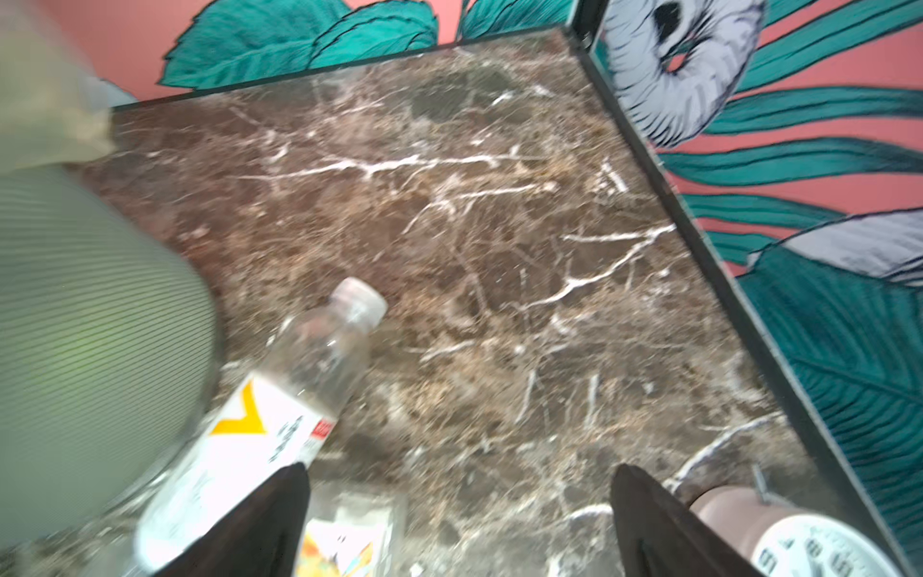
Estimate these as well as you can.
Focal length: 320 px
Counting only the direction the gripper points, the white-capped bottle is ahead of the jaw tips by 8.4cm.
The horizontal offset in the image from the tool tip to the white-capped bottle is 10.7cm to the left.
